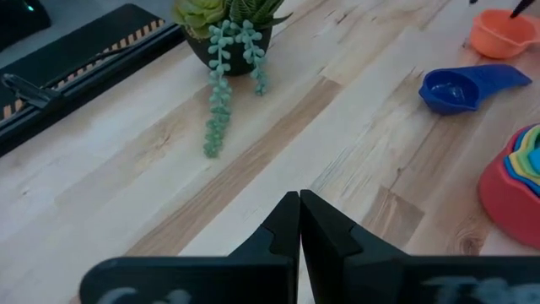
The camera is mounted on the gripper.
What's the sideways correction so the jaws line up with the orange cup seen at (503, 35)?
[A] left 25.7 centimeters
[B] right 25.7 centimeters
B
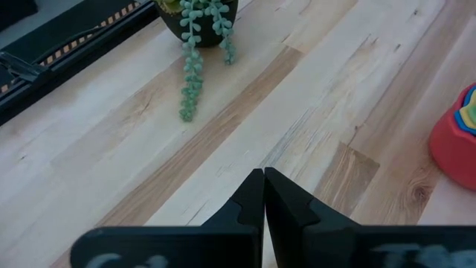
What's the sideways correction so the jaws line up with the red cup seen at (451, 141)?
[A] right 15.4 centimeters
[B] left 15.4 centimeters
A
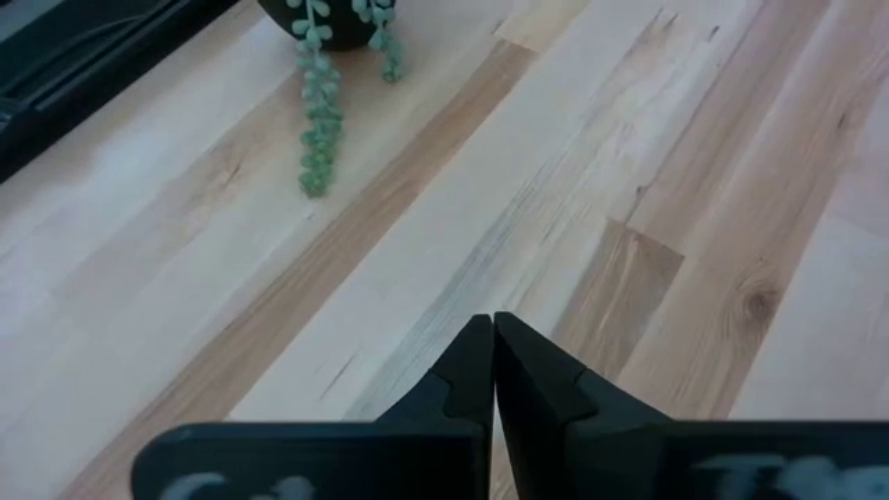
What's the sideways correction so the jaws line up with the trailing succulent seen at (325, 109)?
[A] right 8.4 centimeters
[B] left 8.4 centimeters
B
